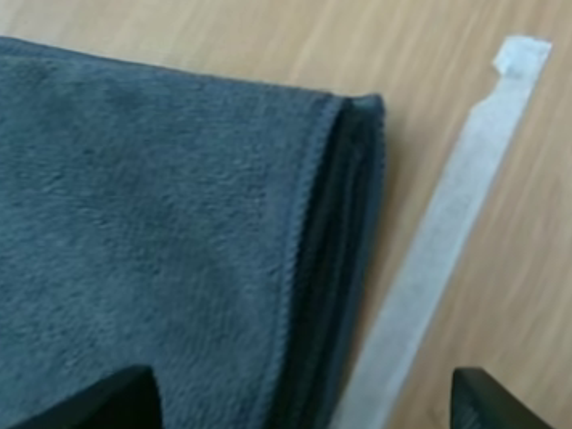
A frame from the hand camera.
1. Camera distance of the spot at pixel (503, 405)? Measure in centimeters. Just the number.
9.4
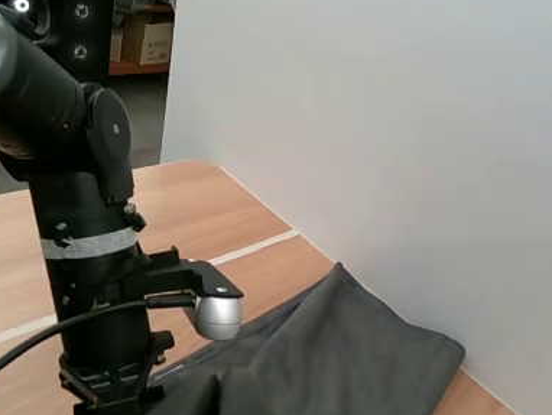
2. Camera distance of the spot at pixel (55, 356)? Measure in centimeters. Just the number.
51.3
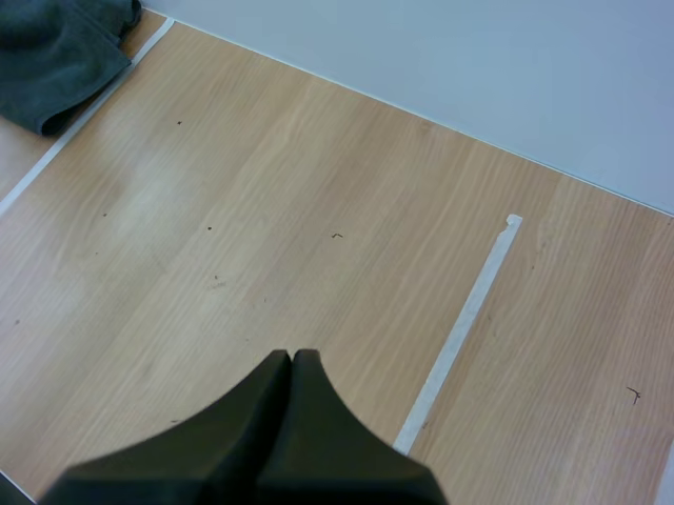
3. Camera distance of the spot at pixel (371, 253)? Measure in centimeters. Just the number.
35.5
